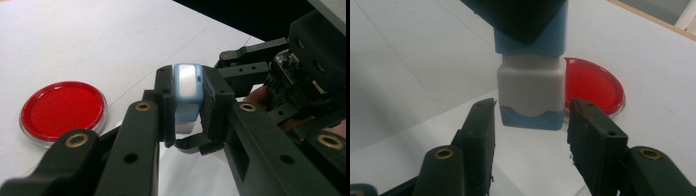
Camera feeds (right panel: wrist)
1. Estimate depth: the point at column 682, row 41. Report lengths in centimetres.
35.6 centimetres
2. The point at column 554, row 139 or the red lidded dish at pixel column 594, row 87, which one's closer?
The point at column 554, row 139
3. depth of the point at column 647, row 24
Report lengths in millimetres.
382 millimetres
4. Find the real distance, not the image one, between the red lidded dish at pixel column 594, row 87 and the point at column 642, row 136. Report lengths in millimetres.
58 millimetres
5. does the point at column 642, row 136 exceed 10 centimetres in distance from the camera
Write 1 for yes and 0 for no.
1
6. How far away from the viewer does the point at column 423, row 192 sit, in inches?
2.0 inches
